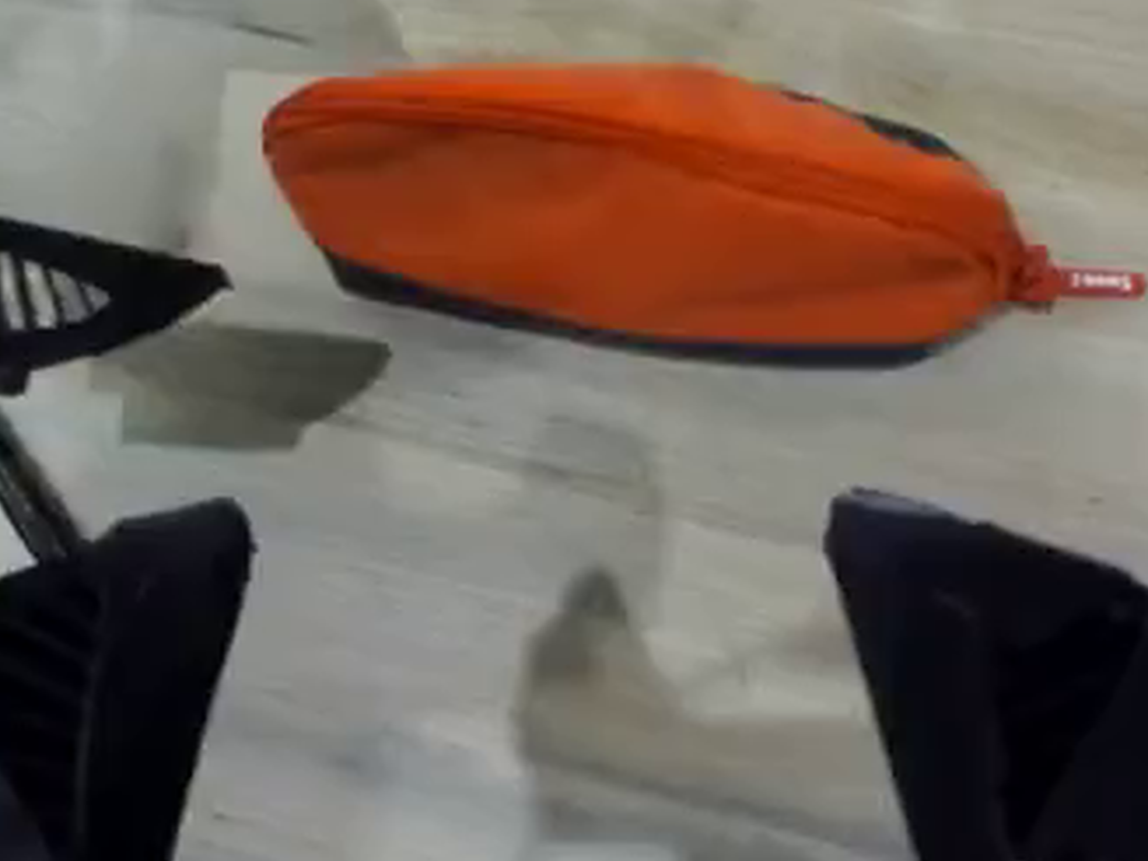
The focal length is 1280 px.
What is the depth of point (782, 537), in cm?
42.1
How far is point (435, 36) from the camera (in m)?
0.463
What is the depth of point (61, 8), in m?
0.487
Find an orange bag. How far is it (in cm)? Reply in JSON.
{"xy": [659, 208], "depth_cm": 35.9}
